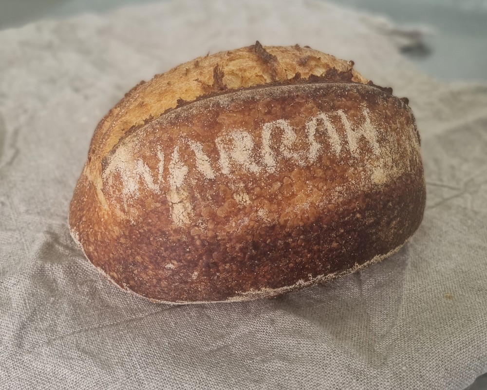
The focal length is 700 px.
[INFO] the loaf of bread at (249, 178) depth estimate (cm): 44.6
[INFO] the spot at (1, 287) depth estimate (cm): 52.6
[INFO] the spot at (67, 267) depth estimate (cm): 54.5
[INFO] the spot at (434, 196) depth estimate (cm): 63.8
